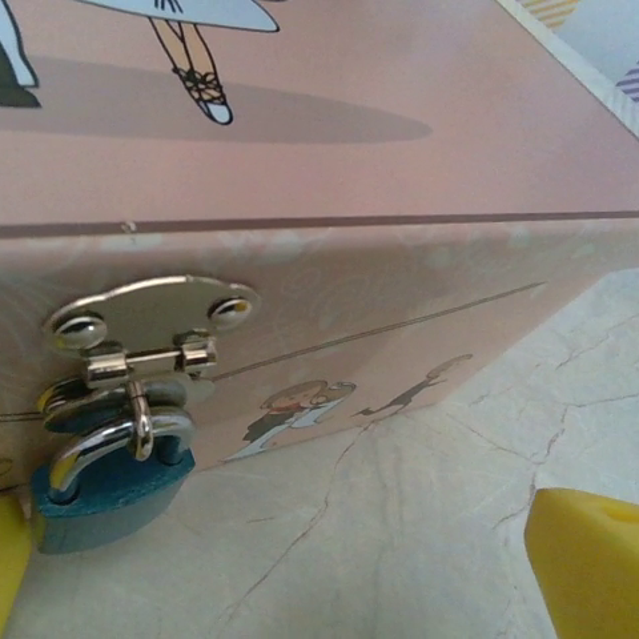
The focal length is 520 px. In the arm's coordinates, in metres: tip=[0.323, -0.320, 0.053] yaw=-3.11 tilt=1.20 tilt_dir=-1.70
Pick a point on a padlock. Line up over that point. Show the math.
Padlock: pixel (109, 497)
Spot straight below the gripper: (220, 567)
Error right in the picture ≈ -0.029 m
Error up in the picture ≈ -0.002 m
Picture right, in the arm's axes = (cos(yaw), sin(yaw)) = (cos(-3.11), sin(-3.11)) = (-1.000, -0.032)
Picture up, in the arm's axes = (-sin(yaw), cos(yaw)) = (0.032, -1.000)
Move = error right * picture right + error up * picture up = -0.029 * (-1.000, -0.032) + (-0.002) * (0.032, -1.000) = (0.029, 0.003) m
Target = tip + move = (0.323, -0.320) + (0.029, 0.003) = (0.352, -0.317) m
Distance to move = sqrt(0.029^2 + 0.003^2) = 0.029 m
Lined up already (within 0.02 m)? 0.029 >= 0.02, so no
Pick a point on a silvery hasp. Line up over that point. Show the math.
Silvery hasp: pixel (149, 313)
Spot straight below the gripper: (220, 567)
Error right in the picture ≈ -0.032 m
Error up in the picture ≈ 0.004 m
Picture right, in the arm's axes = (cos(yaw), sin(yaw)) = (cos(-3.11), sin(-3.11)) = (-1.000, -0.032)
Picture up, in the arm's axes = (-sin(yaw), cos(yaw)) = (0.032, -1.000)
Move = error right * picture right + error up * picture up = -0.032 * (-1.000, -0.032) + 0.004 * (0.032, -1.000) = (0.032, -0.003) m
Target = tip + move = (0.323, -0.320) + (0.032, -0.003) = (0.355, -0.323) m
Distance to move = sqrt(0.032^2 + (-0.003)^2) = 0.032 m
Lined up already (within 0.02 m)? 0.032 >= 0.02, so no
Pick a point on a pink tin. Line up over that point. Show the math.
Pink tin: pixel (293, 148)
Spot straight below the gripper: (220, 567)
Error right in the picture ≈ -0.019 m (measured parallel to the ground, though from here the point appears right of the landing spot)
Error up in the picture ≈ 0.027 m
Picture right, in the arm's axes = (cos(yaw), sin(yaw)) = (cos(-3.11), sin(-3.11)) = (-1.000, -0.032)
Picture up, in the arm's axes = (-sin(yaw), cos(yaw)) = (0.032, -1.000)
Move = error right * picture right + error up * picture up = -0.019 * (-1.000, -0.032) + 0.027 * (0.032, -1.000) = (0.020, -0.026) m
Target = tip + move = (0.323, -0.320) + (0.020, -0.026) = (0.343, -0.346) m
Distance to move = sqrt(0.020^2 + (-0.026)^2) = 0.033 m
Lined up already (within 0.02 m)? 0.033 >= 0.02, so no
